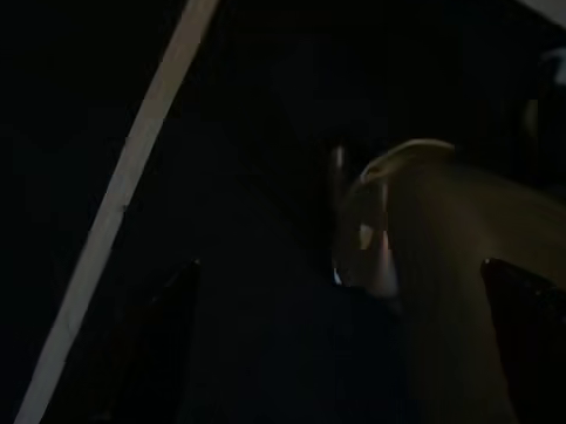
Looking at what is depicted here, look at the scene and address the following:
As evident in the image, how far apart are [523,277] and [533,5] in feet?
2.081

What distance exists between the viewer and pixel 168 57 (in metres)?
0.609

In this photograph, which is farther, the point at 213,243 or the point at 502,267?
the point at 213,243

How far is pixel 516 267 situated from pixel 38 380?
70.6cm

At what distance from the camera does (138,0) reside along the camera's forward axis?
0.601 meters

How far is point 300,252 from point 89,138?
304 millimetres

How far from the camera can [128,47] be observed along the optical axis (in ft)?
1.995

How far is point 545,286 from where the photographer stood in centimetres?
9.0

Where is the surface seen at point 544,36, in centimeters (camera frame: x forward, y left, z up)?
(60.1, -33.8, 22.7)

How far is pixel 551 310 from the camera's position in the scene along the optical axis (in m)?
0.083

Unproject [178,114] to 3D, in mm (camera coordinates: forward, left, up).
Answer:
(617, 130, 123)

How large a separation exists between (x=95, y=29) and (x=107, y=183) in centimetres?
18.7

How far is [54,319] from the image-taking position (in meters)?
0.649

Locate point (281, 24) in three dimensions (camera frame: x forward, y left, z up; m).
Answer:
(0.604, 0.001, 0.234)

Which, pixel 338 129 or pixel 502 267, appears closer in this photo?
pixel 502 267

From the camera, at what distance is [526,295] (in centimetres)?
9.1

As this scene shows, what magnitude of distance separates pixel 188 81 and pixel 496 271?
563 millimetres

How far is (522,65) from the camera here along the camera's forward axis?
60.6cm

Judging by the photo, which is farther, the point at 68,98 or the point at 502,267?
the point at 68,98

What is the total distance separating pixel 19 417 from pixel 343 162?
55.4 cm

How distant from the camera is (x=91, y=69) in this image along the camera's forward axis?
612 mm
